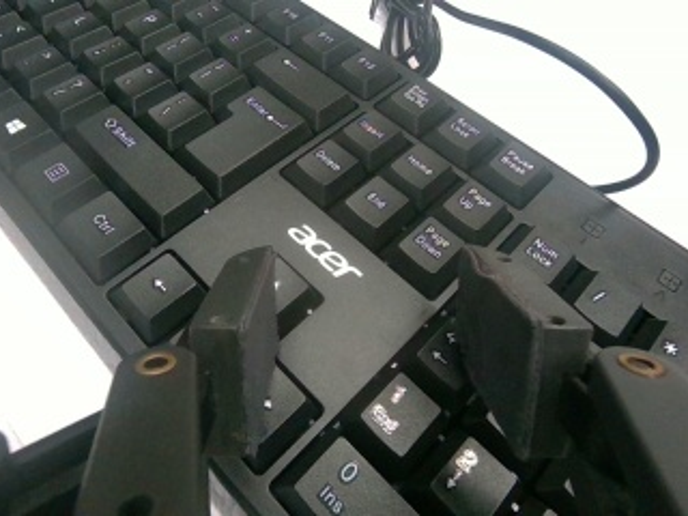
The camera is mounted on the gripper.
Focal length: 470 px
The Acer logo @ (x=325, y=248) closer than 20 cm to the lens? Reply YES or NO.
YES
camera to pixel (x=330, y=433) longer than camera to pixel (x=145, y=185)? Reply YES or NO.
NO
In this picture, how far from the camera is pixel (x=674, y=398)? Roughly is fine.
approximately 6 cm
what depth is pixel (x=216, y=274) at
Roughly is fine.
approximately 12 cm
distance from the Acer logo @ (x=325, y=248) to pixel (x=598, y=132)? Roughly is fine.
approximately 13 cm
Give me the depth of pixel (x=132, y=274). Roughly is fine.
approximately 11 cm
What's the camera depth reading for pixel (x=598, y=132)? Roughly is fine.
approximately 19 cm
